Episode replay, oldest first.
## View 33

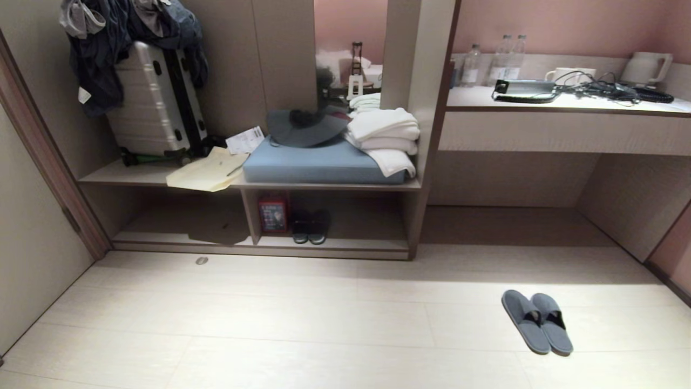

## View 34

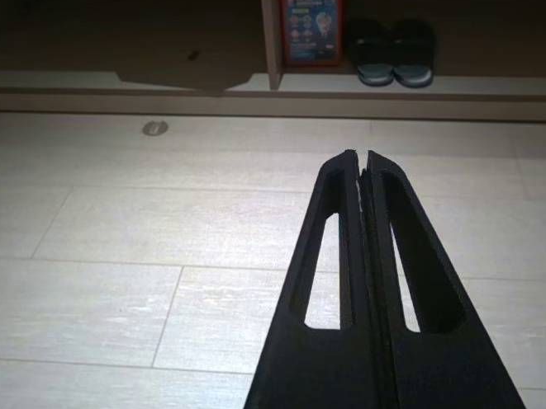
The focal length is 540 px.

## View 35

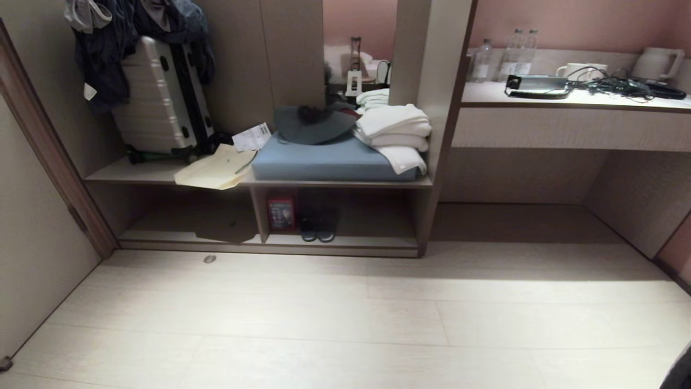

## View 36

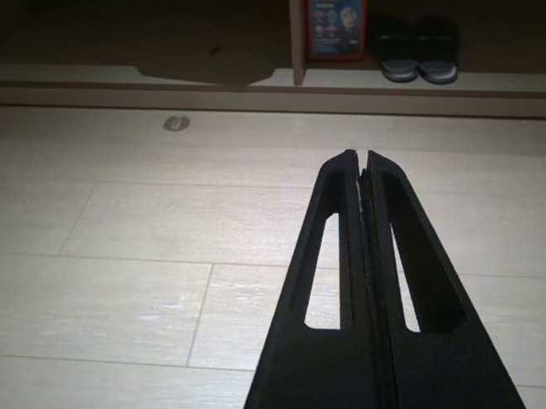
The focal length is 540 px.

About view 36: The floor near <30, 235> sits 3.4 feet from the camera.
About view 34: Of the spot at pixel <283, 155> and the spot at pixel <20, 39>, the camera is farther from the spot at pixel <20, 39>.
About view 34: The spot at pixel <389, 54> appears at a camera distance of 4.0 feet.
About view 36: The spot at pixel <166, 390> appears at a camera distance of 2.6 feet.
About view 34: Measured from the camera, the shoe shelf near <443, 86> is 3.9 feet away.
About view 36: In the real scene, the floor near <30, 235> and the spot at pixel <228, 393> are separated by 1.7 feet, point to point.
